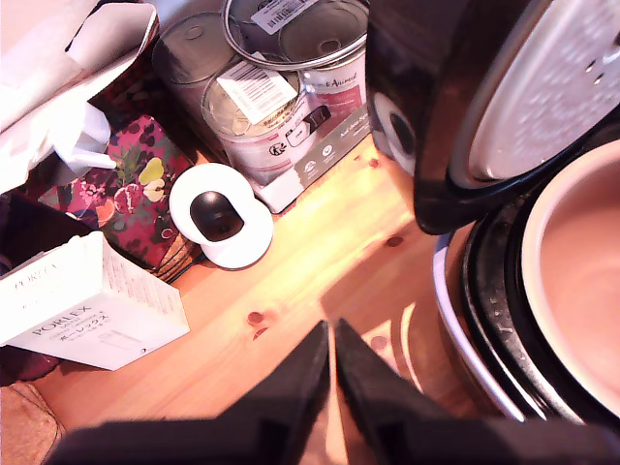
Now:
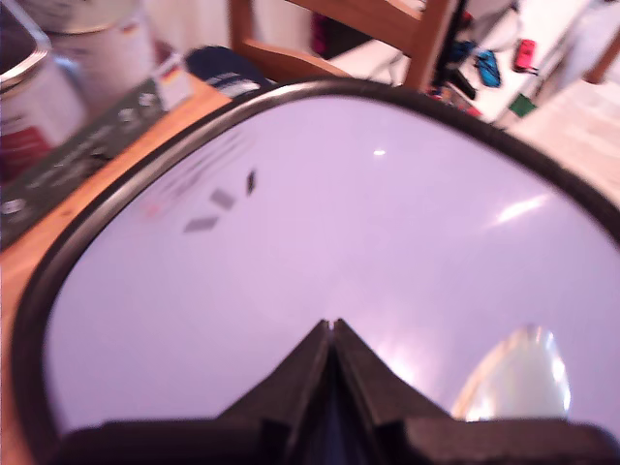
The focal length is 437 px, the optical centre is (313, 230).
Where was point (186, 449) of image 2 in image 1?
on the gripper
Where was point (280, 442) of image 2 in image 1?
on the gripper
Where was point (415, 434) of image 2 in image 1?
on the gripper
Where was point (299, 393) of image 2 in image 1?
on the gripper
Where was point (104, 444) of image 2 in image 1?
on the gripper
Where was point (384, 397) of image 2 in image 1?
on the gripper
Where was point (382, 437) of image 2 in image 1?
on the gripper
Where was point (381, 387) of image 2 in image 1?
on the gripper
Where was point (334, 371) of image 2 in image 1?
on the gripper
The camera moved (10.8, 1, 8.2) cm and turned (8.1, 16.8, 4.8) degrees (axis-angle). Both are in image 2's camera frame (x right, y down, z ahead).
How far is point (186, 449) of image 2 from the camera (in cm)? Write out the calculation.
Same point in image 1: it moves with the camera, so can't triangulate
Depth by eye ≈ 5.4 cm
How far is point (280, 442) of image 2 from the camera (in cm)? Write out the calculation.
Same point in image 1: it moves with the camera, so can't triangulate
Depth by eye ≈ 6.6 cm
